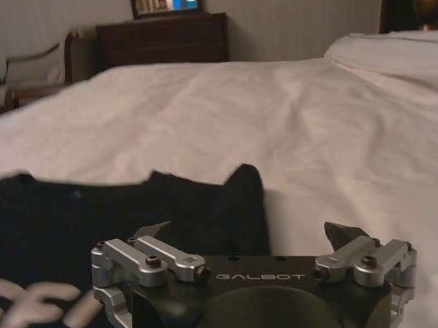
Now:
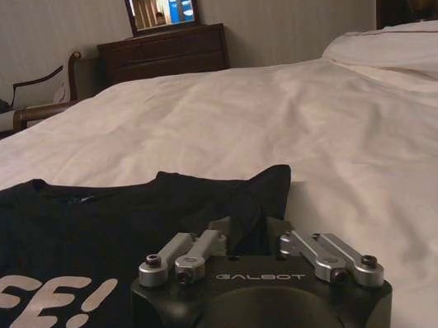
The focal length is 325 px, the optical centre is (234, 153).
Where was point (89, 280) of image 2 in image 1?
[78, 292]
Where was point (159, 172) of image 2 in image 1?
[154, 172]
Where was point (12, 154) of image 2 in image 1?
[1, 139]
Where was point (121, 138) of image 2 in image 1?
[116, 130]
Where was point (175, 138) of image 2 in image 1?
[172, 135]
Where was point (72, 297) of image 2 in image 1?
[59, 311]
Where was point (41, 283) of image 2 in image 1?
[25, 292]
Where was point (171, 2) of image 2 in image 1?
out of view
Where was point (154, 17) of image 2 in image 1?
[156, 1]
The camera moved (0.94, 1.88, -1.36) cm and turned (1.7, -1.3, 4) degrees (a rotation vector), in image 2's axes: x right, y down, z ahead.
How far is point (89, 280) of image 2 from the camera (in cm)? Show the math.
Same point in image 1: (78, 292)
Lens distortion: small
With the camera's turn undone = (78, 292) rotated by (-1.7, 1.3, -4) degrees = (95, 312)
Shift in y = 312 - 280 = 32 px
Pixels from centre = 312 - 153 = 159 px
Depth = (focal length × move down - pixels from centre × move ahead) / shift = (325 × 1.88 - 159 × (-1.36)) / 32 = (611 - (-216.24)) / 32 = 827.24 / 32 = 25.9 cm
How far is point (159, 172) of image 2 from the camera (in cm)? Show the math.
Same point in image 1: (154, 172)
Lens distortion: small
With the camera's turn undone = (154, 172) rotated by (-1.7, 1.3, -4) degrees = (163, 187)
Shift in y = 187 - 172 = 15 px
Pixels from centre = 187 - 153 = 34 px
Depth = (focal length × move down - pixels from centre × move ahead) / shift = (325 × 1.88 - 34 × (-1.36)) / 15 = (611 - (-46.24)) / 15 = 657.24 / 15 = 43.8 cm
